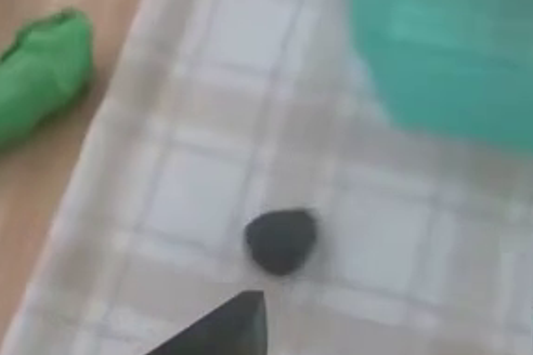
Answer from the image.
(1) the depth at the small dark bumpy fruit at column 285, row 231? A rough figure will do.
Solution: ~22 cm
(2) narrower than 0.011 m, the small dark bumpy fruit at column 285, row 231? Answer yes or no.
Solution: no
